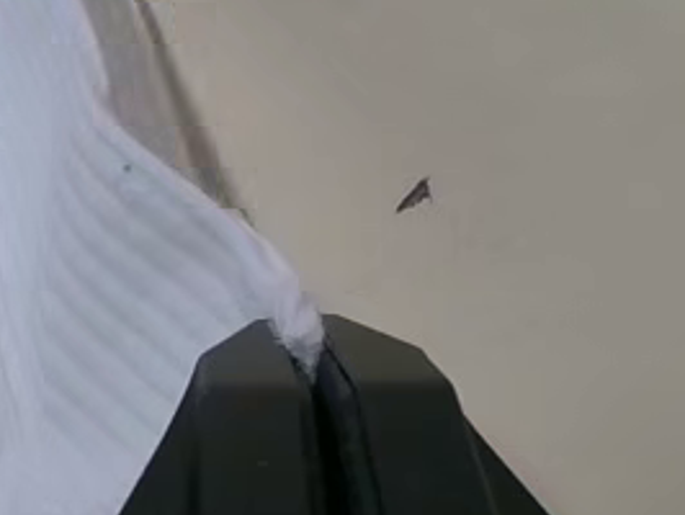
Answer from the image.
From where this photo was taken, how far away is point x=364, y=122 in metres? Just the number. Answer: 0.167
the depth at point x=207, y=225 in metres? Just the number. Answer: 0.110
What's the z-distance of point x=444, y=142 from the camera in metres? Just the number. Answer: 0.162
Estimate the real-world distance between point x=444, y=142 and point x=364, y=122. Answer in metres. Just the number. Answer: 0.014
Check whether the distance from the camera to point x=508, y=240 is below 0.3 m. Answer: yes
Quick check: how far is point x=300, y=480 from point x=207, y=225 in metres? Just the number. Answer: 0.048
